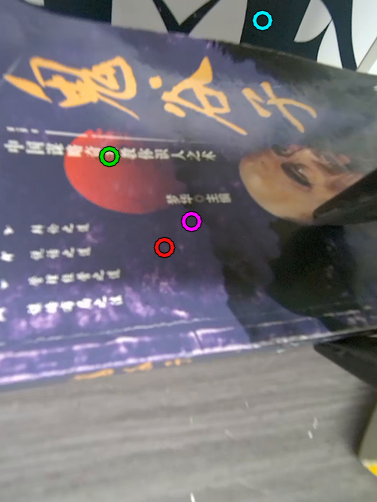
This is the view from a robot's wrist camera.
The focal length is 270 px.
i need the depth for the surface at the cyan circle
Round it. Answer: about 30 centimeters
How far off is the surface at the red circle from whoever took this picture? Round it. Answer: about 8 centimeters
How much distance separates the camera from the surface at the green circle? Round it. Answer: about 10 centimeters
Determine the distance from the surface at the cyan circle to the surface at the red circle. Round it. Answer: about 33 centimeters
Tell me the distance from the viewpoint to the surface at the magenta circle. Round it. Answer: about 9 centimeters
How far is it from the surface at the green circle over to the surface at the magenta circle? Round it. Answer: about 4 centimeters
